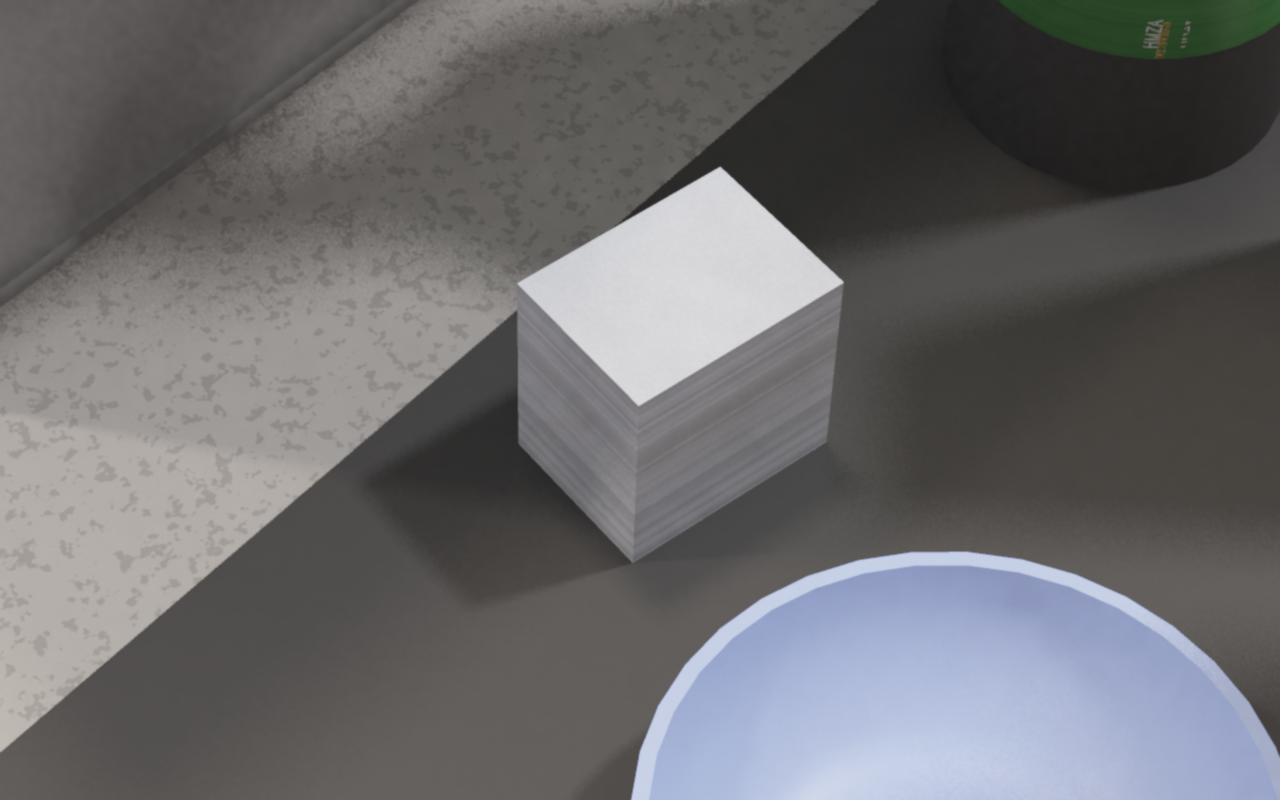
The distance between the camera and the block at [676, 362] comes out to 24.6 in.
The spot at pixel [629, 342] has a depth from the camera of 24.7 in.
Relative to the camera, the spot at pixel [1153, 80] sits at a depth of 27.4 in.
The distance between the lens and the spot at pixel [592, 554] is 25.9 in.
